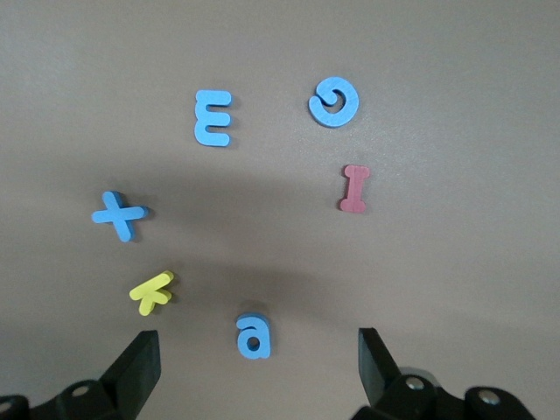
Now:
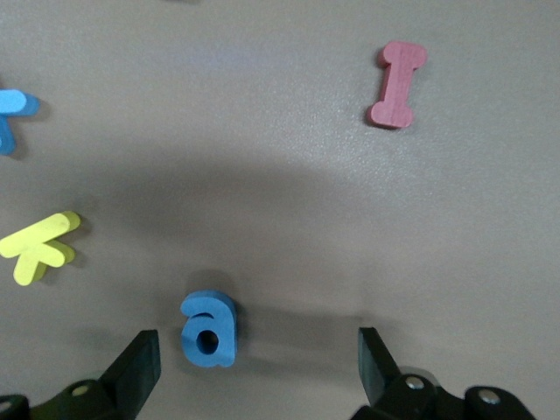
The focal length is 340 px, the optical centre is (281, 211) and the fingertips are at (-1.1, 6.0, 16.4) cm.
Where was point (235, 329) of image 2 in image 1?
[270, 335]
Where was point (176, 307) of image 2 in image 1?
[233, 324]
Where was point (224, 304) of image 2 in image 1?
[262, 321]
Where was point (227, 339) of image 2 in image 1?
[265, 341]
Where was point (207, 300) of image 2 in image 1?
[252, 319]
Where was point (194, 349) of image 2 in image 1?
[246, 348]
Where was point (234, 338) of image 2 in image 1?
[269, 340]
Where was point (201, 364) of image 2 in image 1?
[250, 357]
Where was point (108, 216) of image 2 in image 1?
[189, 272]
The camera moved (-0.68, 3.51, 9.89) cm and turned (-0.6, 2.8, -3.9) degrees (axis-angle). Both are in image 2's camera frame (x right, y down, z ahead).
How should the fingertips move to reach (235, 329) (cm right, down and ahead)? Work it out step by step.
In image 1: (270, 335)
Lens distortion: small, but the shift is too small to rely on once the turn is undone
Depth by eye ≈ 15.0 cm
Right of the camera = (x - centre x) · depth / focal length = (235 - 281) · 15.0 / 340 = -2.0 cm
Down from the camera = (y - centre y) · depth / focal length = (329 - 211) · 15.0 / 340 = 5.2 cm
From the fingertips = (right, down, depth) - fingertips = (-2.0, 5.2, 15.0) - (-1.1, 6.0, 16.4) = (-0.9, -0.8, -1.4) cm
Between the fingers? yes
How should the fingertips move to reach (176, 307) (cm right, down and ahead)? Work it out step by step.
In image 1: (233, 324)
Lens distortion: small
Without the rotation = (233, 324) rotated by (0.6, -2.8, 3.9) degrees = (209, 317)
Parallax in x = 209 - 176 = 33 px
Pixels from centre = 209 - 281 = -72 px
Depth = (focal length · move right - pixels from centre · move ahead) / parallax = (340 · (-0.68) - (-72) · 9.89) / 33 = (-231.2 - (-712.08)) / 33 = 480.88 / 33 = 14.6 cm
Right of the camera = (x - centre x) · depth / focal length = (176 - 281) · 14.6 / 340 = -4.5 cm
Down from the camera = (y - centre y) · depth / focal length = (307 - 211) · 14.6 / 340 = 4.1 cm
From the fingertips = (right, down, depth) - fingertips = (-4.5, 4.1, 14.6) - (-1.1, 6.0, 16.4) = (-3.4, -1.9, -1.8) cm
Between the fingers? no
